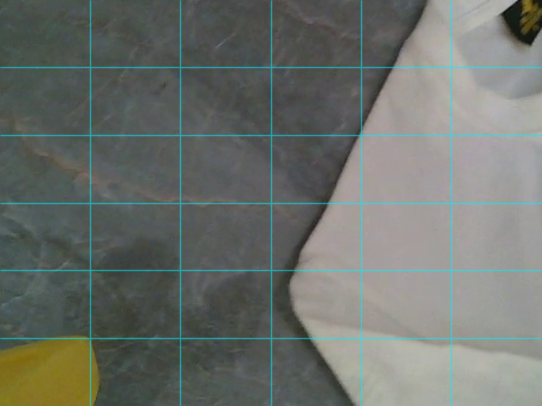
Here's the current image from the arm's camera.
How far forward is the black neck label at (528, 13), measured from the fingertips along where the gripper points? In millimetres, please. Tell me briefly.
Close to 268 mm.
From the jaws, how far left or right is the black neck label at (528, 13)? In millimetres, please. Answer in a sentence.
It comes to 140 mm to the right.
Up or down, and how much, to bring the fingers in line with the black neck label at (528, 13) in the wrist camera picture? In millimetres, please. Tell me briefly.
Target offset 34 mm up.
